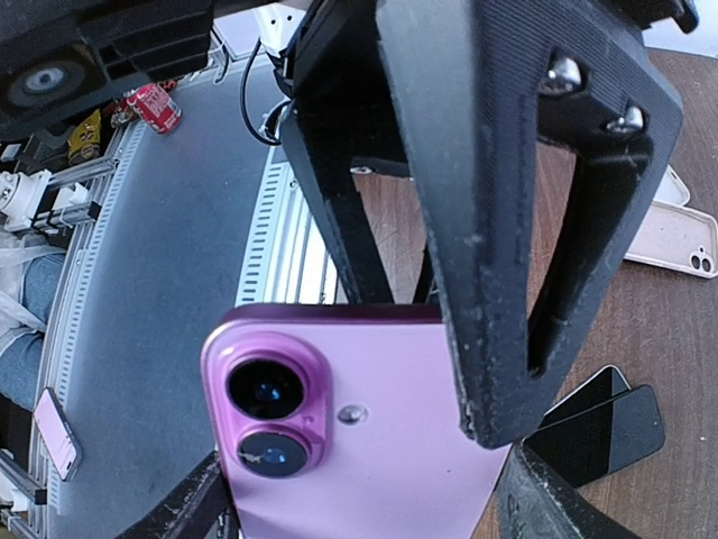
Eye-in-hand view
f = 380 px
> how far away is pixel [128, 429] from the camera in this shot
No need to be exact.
42 cm
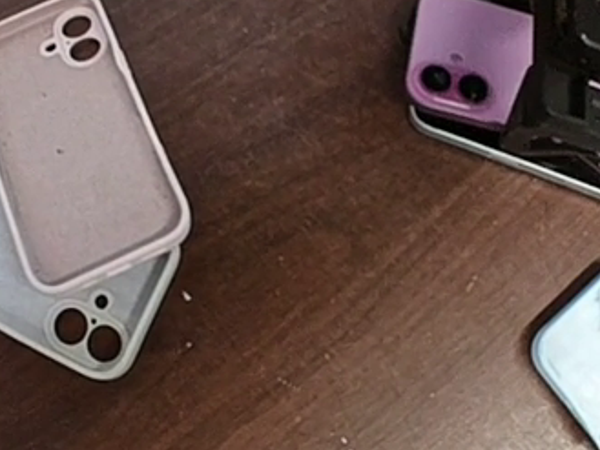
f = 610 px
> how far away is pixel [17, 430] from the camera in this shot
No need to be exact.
25 cm
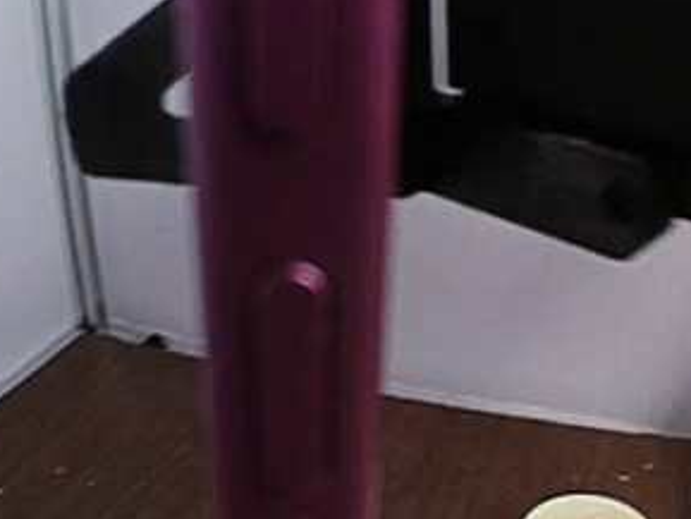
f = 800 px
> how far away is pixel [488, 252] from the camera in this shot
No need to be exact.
76 cm
